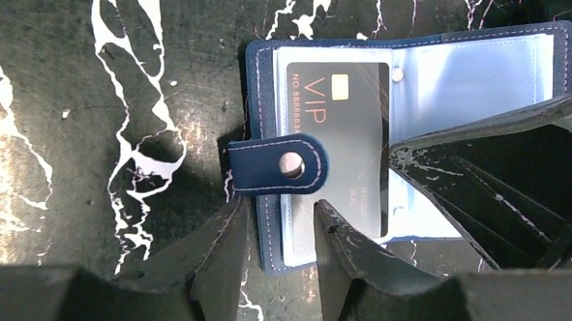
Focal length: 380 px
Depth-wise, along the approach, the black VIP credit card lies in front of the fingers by 0.046 metres.
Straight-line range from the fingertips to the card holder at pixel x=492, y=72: 0.117 metres.
